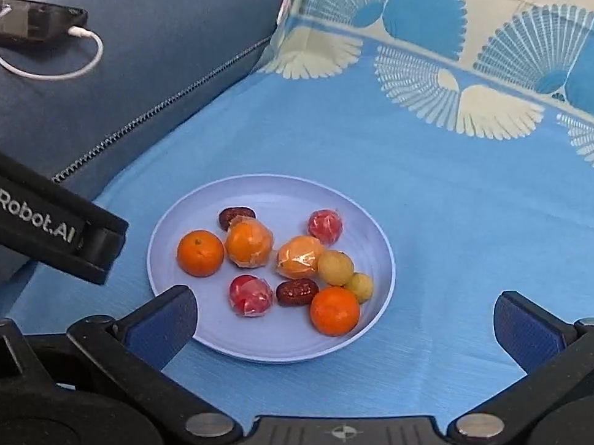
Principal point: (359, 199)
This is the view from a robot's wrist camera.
where is the wrinkled brown date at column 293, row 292 relative to the camera? answer as x, y, z in millimeters, using x right, y down, z forward. (-41, 84, 348)
